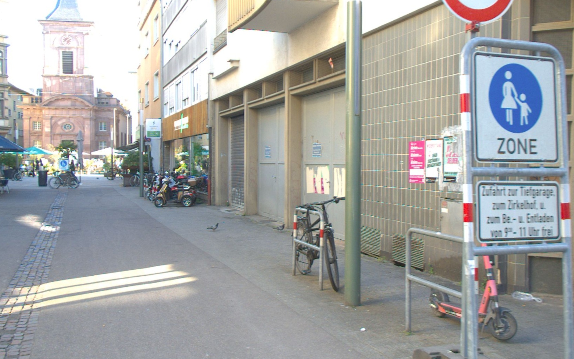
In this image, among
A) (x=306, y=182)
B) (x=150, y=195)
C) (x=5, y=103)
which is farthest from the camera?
(x=5, y=103)

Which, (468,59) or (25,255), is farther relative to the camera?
(25,255)

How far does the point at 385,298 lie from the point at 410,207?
2.33 m

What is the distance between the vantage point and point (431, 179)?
8101 mm

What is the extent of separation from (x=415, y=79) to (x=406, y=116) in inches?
21.2

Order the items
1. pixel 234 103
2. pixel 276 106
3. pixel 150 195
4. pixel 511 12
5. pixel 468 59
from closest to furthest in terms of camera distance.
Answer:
1. pixel 511 12
2. pixel 468 59
3. pixel 276 106
4. pixel 234 103
5. pixel 150 195

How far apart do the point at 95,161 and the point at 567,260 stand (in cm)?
7395

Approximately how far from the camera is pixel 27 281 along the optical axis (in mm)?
7943

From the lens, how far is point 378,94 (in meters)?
9.49

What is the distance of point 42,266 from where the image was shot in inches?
361

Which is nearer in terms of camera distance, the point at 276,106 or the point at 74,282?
the point at 74,282

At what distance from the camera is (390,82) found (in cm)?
915

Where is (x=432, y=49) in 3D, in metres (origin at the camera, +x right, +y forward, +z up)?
(2.07, 8.06, 1.76)

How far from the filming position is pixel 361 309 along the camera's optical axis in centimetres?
616

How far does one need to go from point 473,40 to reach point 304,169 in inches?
271

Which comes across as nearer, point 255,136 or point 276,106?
point 276,106

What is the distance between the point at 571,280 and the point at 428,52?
3500mm

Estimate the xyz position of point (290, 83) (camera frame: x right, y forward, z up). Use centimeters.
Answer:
(8, 1355, 220)

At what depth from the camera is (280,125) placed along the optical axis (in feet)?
50.6

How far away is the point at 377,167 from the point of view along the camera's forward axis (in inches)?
377

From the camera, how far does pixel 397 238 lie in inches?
354

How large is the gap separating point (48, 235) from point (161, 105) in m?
19.6

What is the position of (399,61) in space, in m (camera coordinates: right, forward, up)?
(1.75, 8.81, 1.76)
